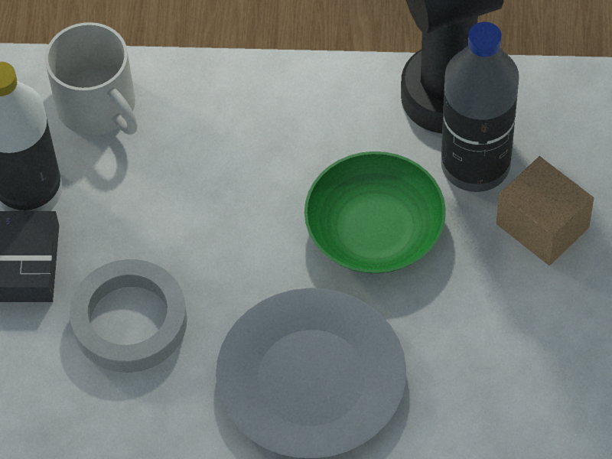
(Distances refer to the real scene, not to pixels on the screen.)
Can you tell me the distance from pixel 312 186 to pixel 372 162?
0.067 metres

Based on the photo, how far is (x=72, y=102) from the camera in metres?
2.174

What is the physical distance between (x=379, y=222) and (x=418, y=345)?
5.46 inches

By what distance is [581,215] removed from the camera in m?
2.104

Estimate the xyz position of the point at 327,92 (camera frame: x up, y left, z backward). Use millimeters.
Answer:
(140, -21, -2240)

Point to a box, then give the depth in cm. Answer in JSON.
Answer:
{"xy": [544, 210], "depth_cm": 209.4}

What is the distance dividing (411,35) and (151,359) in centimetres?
119.2

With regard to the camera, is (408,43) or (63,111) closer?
(63,111)

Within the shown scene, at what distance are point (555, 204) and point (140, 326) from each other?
41.3cm

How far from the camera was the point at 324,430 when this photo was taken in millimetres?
2040

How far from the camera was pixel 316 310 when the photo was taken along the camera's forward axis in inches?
82.65

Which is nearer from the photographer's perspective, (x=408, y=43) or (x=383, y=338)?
(x=383, y=338)

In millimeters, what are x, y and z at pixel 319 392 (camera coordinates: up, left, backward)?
(-153, -13, -2063)

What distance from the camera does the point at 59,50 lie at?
2.202 m

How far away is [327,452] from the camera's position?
6.622ft

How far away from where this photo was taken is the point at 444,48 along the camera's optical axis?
6.933 ft

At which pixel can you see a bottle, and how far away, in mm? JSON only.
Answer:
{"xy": [479, 112], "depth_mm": 2052}

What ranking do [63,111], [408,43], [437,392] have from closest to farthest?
[437,392], [63,111], [408,43]

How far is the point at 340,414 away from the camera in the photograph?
6.730 ft
